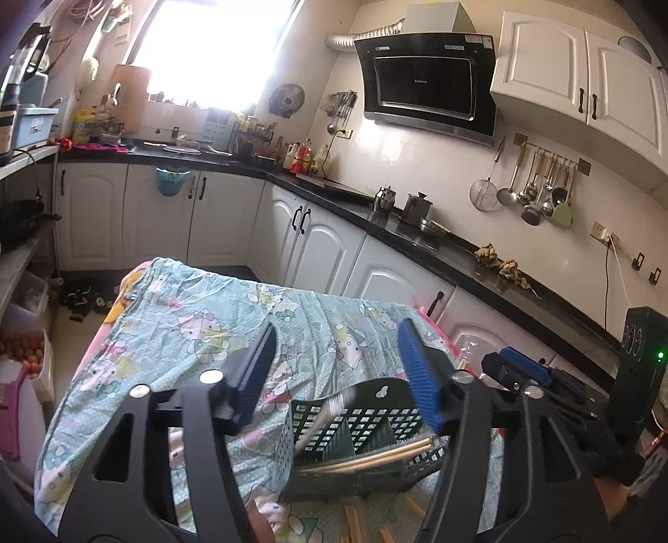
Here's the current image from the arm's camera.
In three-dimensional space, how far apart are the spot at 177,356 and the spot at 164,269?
Measured point to point, the spot at 177,356 and the spot at 164,269 are 251 millimeters apart.
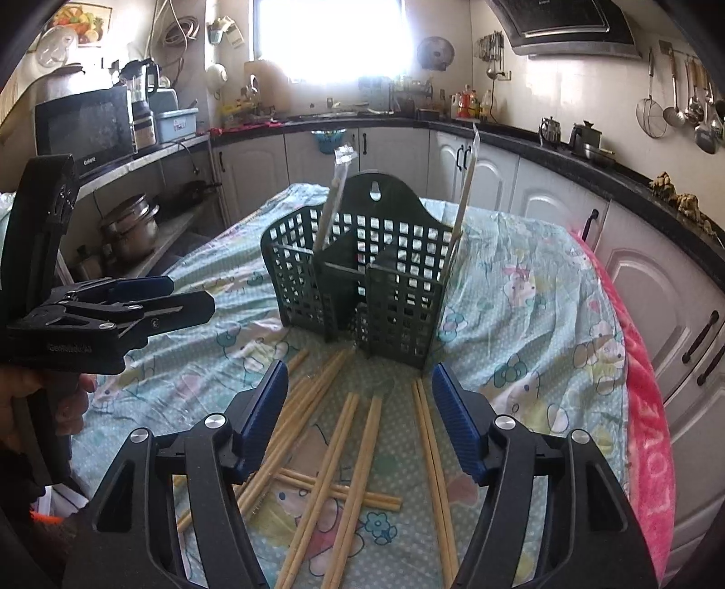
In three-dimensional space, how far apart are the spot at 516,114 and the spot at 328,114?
Measured point to point, the spot at 516,114 and the spot at 328,114 are 1199 millimeters apart.
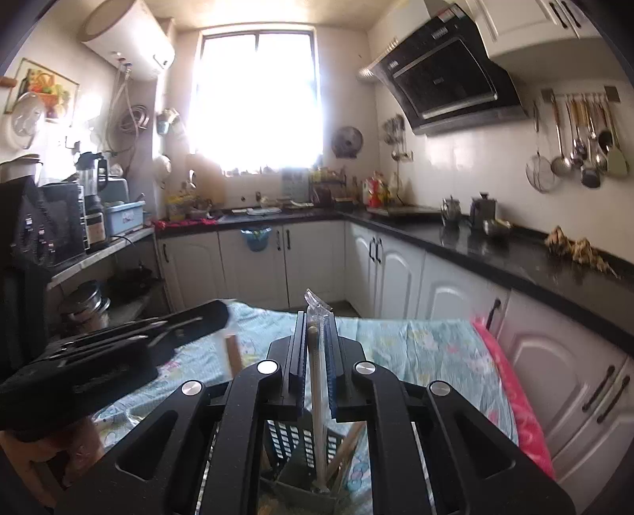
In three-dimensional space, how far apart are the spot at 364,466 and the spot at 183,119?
Measured point to point, the spot at 364,466 and the spot at 183,119 are 2336 millimeters apart.
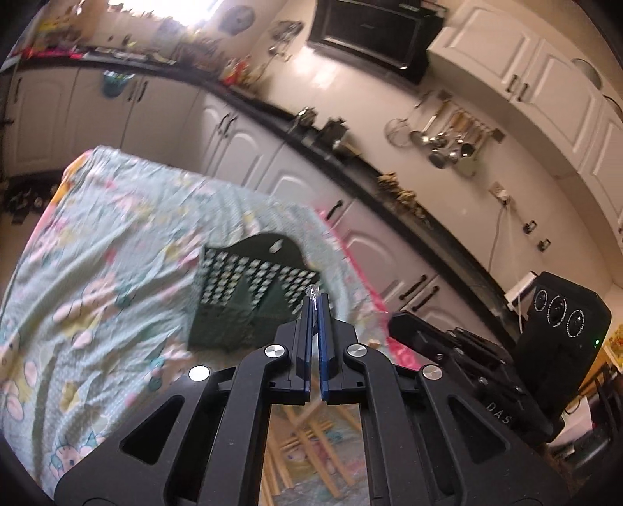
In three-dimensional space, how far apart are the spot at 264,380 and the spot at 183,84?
Measured point to point, the spot at 264,380 and the spot at 183,84 are 1586 millimeters apart.
